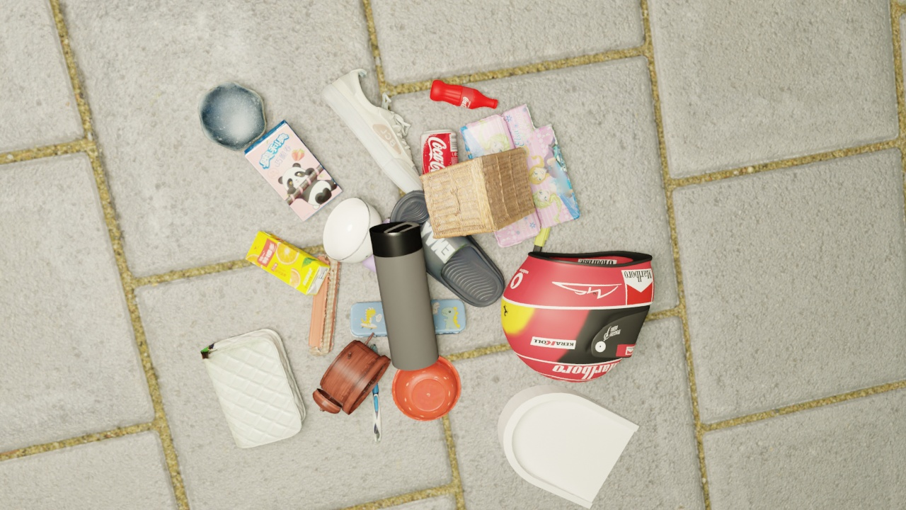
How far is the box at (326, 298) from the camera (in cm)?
115.9
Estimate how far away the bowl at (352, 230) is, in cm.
111.9
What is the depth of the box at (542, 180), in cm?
115.7
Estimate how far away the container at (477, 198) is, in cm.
105.3
